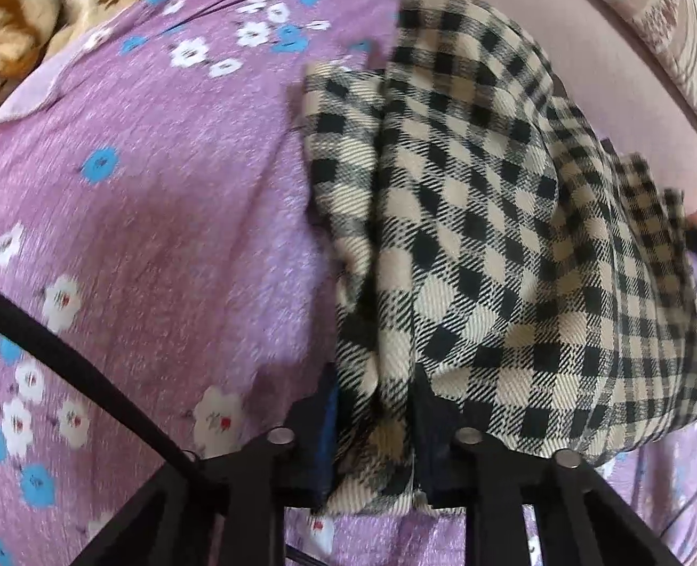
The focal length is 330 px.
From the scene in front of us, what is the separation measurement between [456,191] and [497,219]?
0.026 metres

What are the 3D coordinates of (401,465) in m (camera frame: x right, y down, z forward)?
(0.016, 0.059, 0.094)

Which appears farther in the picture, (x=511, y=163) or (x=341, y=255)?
(x=511, y=163)

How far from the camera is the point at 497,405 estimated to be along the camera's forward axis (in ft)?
0.368

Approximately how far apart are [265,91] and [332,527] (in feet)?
0.716

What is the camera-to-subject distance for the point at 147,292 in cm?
11.5

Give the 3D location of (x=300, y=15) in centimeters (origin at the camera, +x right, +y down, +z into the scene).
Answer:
(-4.2, -20.8, 19.2)

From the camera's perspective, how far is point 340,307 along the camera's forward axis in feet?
0.386

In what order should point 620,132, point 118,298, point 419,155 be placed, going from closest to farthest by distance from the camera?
point 118,298
point 419,155
point 620,132

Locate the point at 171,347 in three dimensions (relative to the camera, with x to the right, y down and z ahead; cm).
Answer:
(-6.8, 2.4, 11.1)

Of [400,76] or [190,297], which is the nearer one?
[190,297]

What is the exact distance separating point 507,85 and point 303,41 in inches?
5.60

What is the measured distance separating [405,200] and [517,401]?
0.092 meters

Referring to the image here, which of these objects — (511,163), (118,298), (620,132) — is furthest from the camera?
(620,132)

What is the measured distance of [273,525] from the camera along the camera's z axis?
0.167ft

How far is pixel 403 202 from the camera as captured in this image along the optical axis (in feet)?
0.410

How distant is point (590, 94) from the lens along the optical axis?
0.322 m

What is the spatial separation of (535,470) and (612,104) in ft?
1.754

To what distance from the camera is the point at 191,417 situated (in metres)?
0.105

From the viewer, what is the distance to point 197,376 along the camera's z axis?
0.110 metres

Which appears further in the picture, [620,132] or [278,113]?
[620,132]

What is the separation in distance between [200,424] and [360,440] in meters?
0.059

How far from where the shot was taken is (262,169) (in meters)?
0.147
